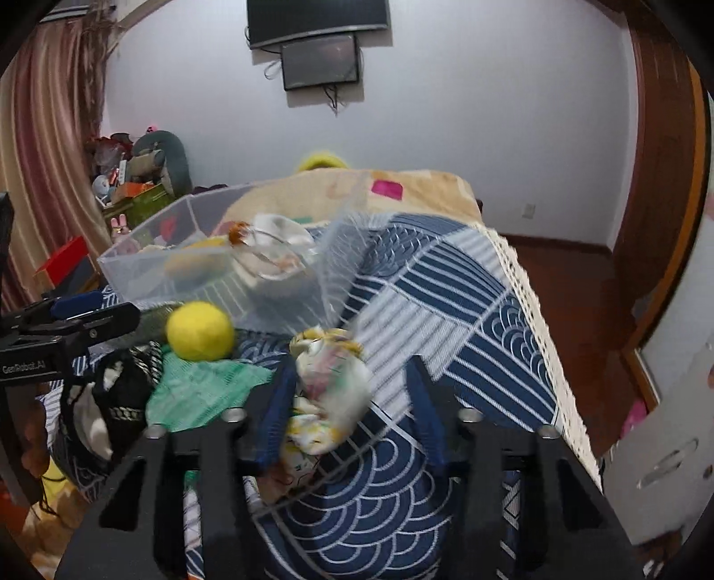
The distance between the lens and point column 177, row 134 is 131.3 cm.
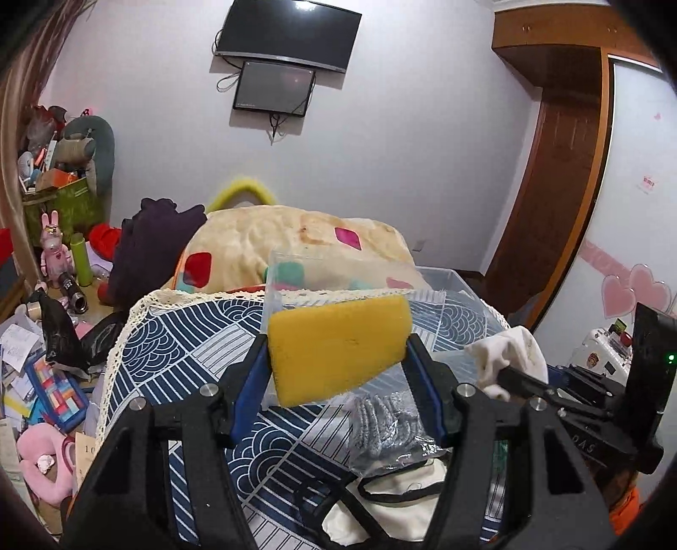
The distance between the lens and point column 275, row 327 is 9.9 cm.
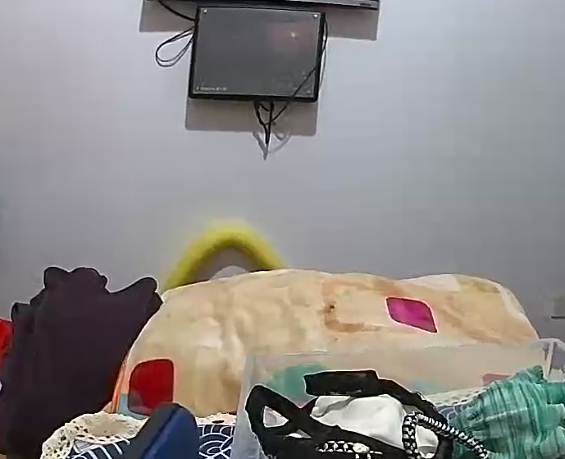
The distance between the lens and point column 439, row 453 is 25.6 cm.
